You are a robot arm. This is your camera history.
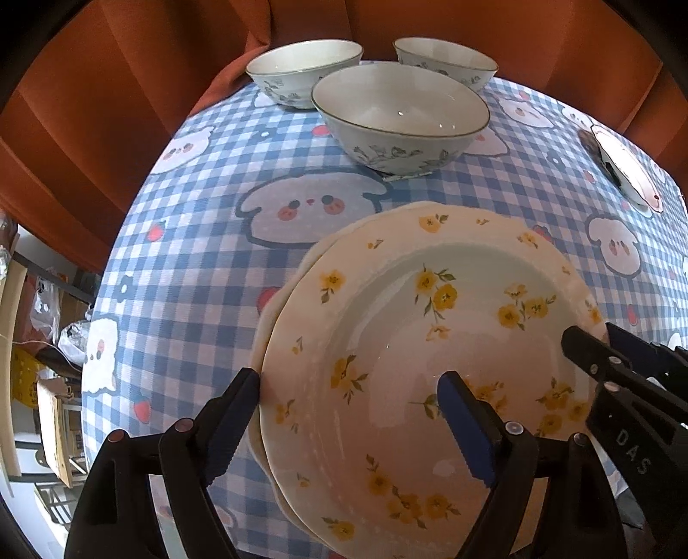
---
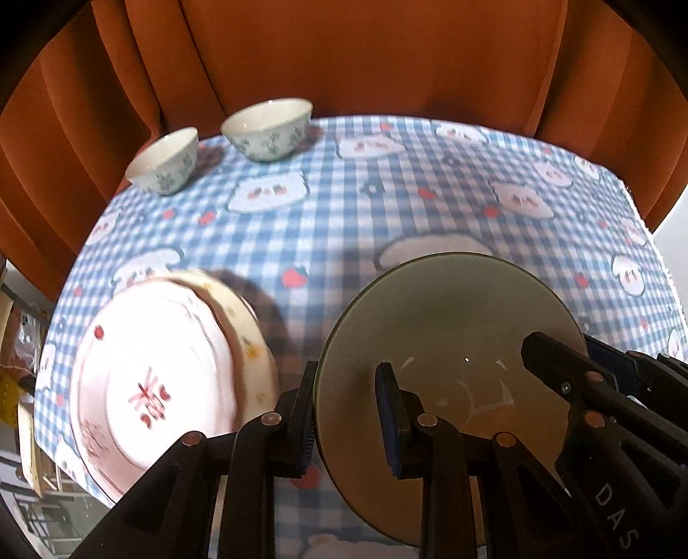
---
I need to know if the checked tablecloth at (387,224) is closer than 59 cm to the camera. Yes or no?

Yes.

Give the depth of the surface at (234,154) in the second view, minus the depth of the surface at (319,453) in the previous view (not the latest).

25.4 cm.

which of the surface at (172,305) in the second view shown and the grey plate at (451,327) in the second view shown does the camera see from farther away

The surface at (172,305) in the second view shown.

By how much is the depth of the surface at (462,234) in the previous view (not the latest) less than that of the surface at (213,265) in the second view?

11.5 cm.

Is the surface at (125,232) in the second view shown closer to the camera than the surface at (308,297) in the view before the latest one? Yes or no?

No.

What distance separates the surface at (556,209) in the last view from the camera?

Approx. 27.9 cm.

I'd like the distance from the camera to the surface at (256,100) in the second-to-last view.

Approx. 26.6 cm.

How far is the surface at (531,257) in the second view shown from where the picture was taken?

Approx. 23.6 cm.

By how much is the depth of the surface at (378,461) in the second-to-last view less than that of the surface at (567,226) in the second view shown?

15.3 cm.

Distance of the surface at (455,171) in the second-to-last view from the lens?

Approx. 20.0 cm.

